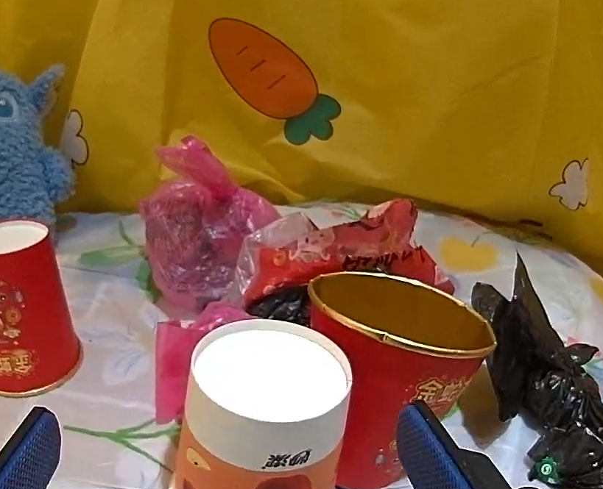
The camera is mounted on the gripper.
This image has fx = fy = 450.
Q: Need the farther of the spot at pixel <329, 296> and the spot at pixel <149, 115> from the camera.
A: spot at pixel <149, 115>
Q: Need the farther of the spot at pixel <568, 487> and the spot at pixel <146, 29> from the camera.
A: spot at pixel <146, 29>
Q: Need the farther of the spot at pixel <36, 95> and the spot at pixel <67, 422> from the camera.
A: spot at pixel <36, 95>
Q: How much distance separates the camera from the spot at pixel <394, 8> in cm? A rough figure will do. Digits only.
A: 40
